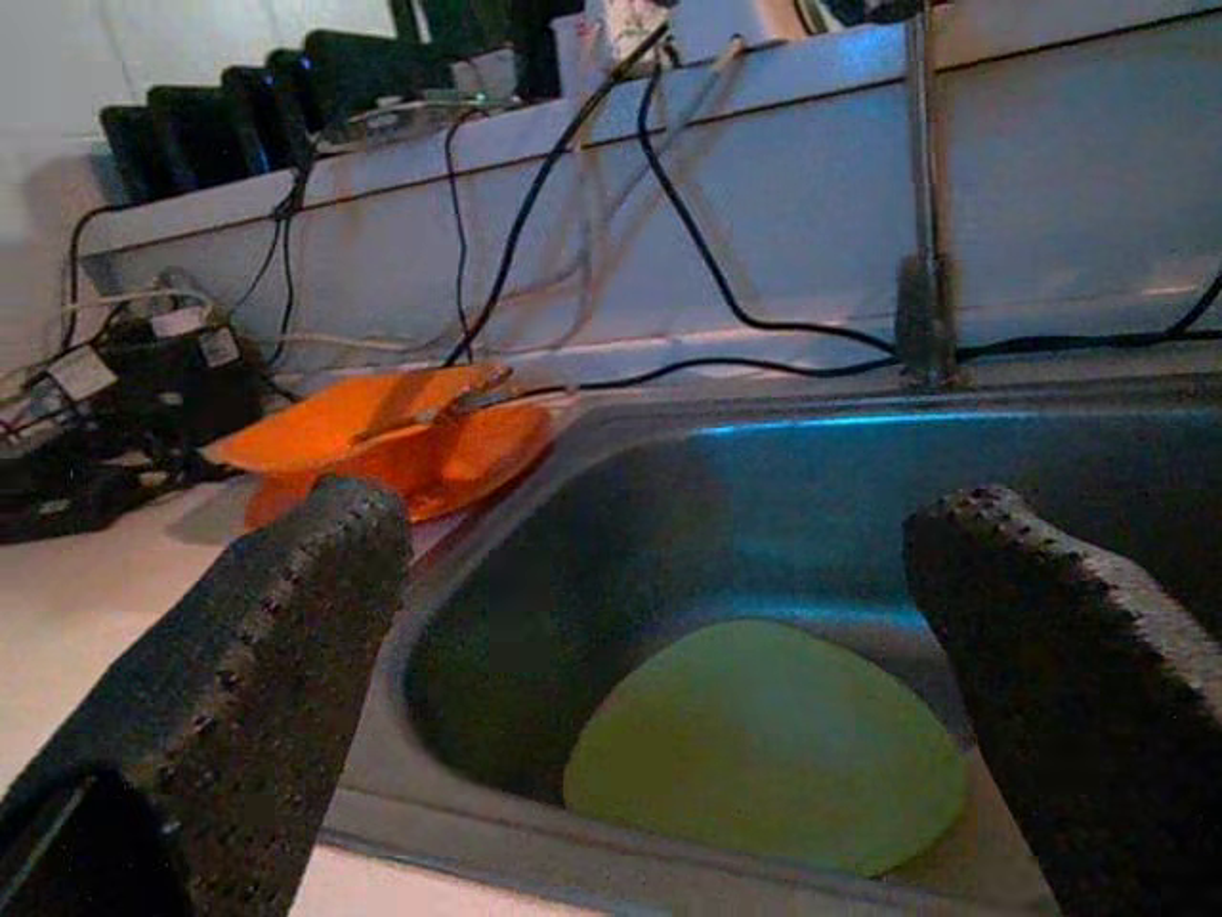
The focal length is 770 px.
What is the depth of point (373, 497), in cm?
9.3
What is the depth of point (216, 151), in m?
0.824
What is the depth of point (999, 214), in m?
0.517
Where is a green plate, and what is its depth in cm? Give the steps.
Location: (770, 746)
Edge pixels: (604, 702), (966, 784)
Size in pixels = √((966 − 604)² + (784 − 702)²) = 371 px
Real size ≈ 22.7 cm
Distance = focal length × real size ÷ size in pixels = 770 × 22.7 ÷ 371 = 47.1 cm
